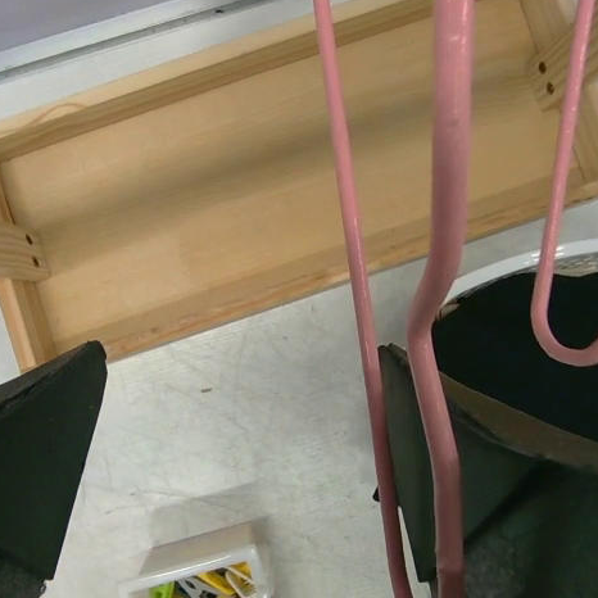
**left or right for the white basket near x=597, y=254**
Pretty sure it's right.

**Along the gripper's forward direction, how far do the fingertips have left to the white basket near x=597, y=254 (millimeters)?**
Close to 205 mm.

